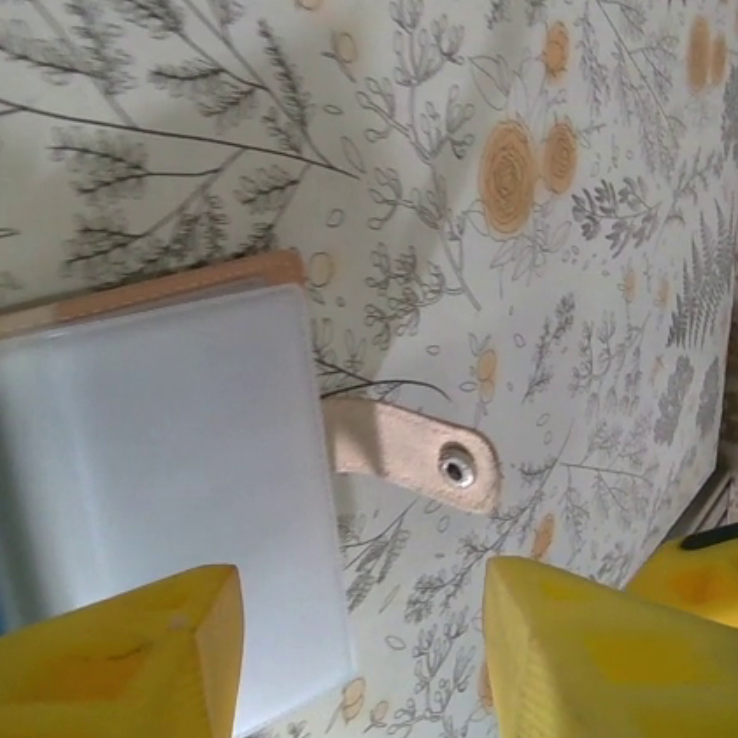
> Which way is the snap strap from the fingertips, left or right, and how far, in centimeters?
Right 1.3 cm
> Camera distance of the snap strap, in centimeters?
17.0 cm
